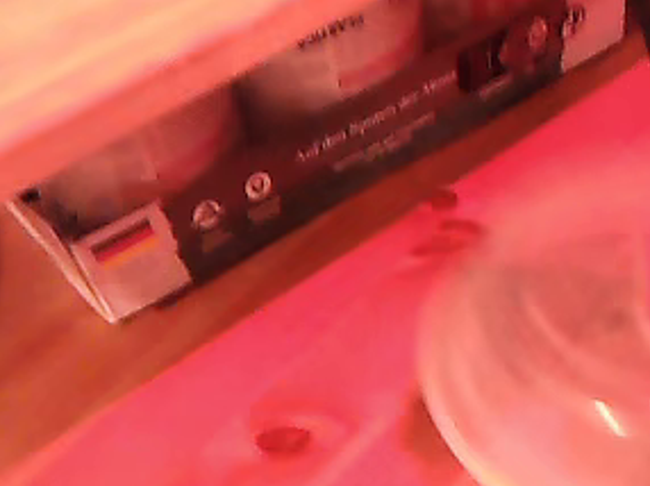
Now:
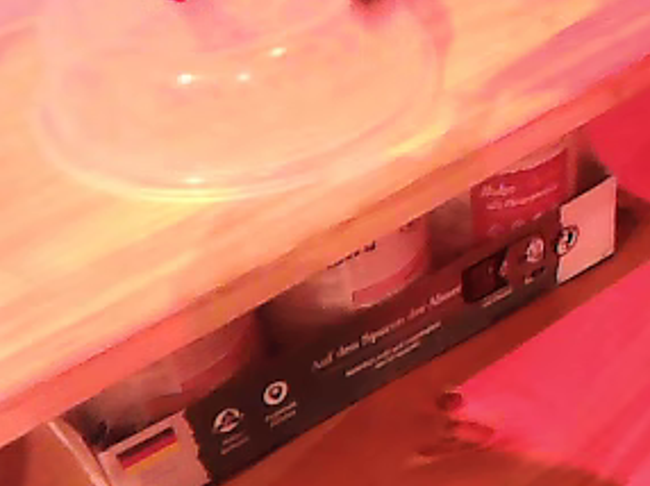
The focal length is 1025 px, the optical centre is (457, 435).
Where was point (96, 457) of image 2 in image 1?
[69, 250]
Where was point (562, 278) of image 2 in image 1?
[566, 65]
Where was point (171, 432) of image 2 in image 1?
[147, 225]
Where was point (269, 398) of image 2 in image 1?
[251, 191]
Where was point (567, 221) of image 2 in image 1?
[572, 0]
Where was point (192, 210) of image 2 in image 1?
out of view
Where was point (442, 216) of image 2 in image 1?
out of view
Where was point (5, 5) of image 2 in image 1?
out of view
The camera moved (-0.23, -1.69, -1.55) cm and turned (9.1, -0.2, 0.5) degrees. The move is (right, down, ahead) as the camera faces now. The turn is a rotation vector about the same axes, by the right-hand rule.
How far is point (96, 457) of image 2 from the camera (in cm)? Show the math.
Match in image 1: (69, 250)
Lens distortion: small
Corrected for the turn = (69, 250) rotated by (-9.1, 0.2, -0.5) degrees = (78, 418)
Disparity in y = 418 - 457 = -39 px
Pixels from centre = 418 - 435 = -17 px
Depth = (focal length · move down - pixels from centre · move ahead) / disparity = (1025 · (-1.69) - (-17) · (-1.55)) / (-39) = (-1732.25 - 26.35) / (-39) = -1758.6 / (-39) = 45.1 cm
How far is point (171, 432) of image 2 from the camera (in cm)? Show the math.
Match in image 1: (147, 225)
Lens distortion: small
Corrected for the turn = (147, 225) rotated by (-9.1, 0.2, -0.5) degrees = (156, 393)
Disparity in y = 393 - 432 = -39 px
Pixels from centre = 393 - 435 = -42 px
Depth = (focal length · move down - pixels from centre · move ahead) / disparity = (1025 · (-1.69) - (-42) · (-1.55)) / (-39) = (-1732.25 - 65.1) / (-39) = -1797.35 / (-39) = 46.1 cm
